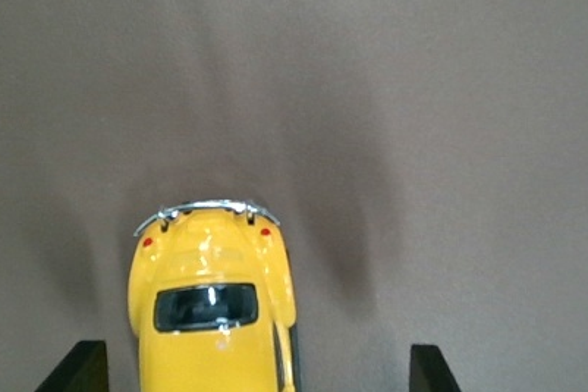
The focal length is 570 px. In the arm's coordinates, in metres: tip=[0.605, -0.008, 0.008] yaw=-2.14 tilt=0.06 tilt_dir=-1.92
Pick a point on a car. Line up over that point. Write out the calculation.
Car: at (211, 292)
Where the gripper would land: (263, 361)
Offset right in the picture ≈ -0.013 m
Offset up in the picture ≈ 0.026 m
Picture right, in the arm's axes = (cos(yaw), sin(yaw)) = (cos(-2.14), sin(-2.14)) = (-0.539, -0.842)
Picture up, in the arm's axes = (-sin(yaw), cos(yaw)) = (0.842, -0.539)
Move = offset right × picture right + offset up × picture up = -0.013 × (-0.539, -0.842) + 0.026 × (0.842, -0.539) = (0.029, -0.003) m
Target = tip + move = (0.605, -0.008) + (0.029, -0.003) = (0.634, -0.011) m
Distance to move = √(0.029² + (-0.003)²) = 0.029 m
Lined up already (within 0.02 m)? 0.029 ≥ 0.02, so no
